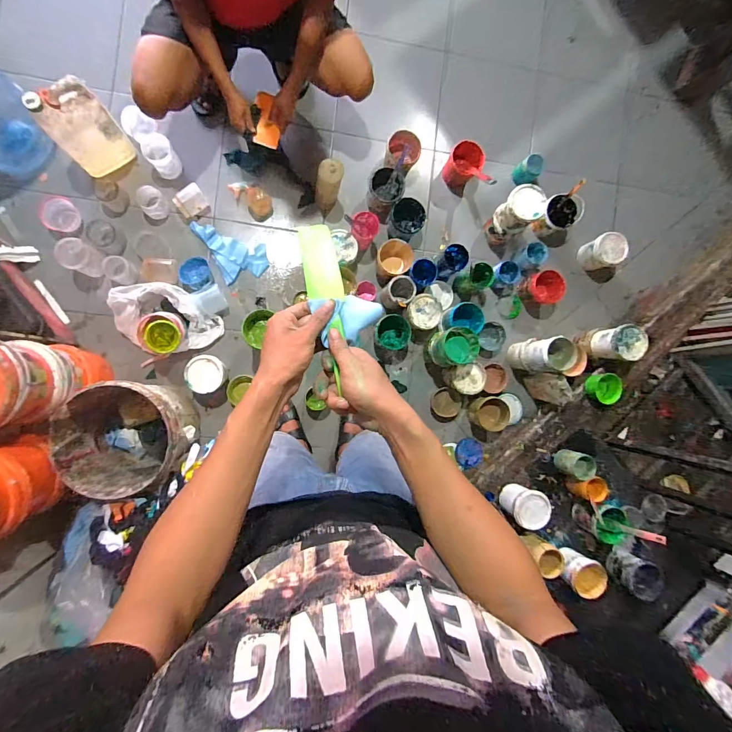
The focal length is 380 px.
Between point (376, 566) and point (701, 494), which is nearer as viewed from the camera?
point (376, 566)

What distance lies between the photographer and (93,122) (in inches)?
42.99

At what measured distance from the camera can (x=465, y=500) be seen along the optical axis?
0.43 meters

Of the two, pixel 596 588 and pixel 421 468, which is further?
pixel 596 588

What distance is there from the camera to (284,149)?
1.32 metres

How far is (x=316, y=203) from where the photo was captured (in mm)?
1417

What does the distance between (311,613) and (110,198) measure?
4.923 ft

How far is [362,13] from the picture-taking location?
1.94m

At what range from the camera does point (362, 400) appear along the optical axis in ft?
1.44

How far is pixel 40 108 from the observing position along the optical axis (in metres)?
1.00

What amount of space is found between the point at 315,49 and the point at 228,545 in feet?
4.31

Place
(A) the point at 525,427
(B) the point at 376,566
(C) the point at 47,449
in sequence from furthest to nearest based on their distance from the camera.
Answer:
(A) the point at 525,427, (C) the point at 47,449, (B) the point at 376,566

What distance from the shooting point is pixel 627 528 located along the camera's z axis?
54.12 inches

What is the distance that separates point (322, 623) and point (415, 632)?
0.06m

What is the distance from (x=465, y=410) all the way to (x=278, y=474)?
104.7 cm

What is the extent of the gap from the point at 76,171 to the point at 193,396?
0.89m

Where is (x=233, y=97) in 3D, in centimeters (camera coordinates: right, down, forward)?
(-42.8, -85.8, 118.4)

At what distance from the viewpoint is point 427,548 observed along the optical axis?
17.00 inches

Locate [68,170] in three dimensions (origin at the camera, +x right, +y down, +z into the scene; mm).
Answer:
(-1053, -691, 1275)

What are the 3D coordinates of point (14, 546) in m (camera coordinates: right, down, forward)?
(-0.937, 0.479, 0.959)

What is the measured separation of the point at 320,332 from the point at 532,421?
4.236 feet

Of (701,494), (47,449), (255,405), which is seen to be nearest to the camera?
(255,405)

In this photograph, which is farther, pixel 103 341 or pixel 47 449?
pixel 103 341
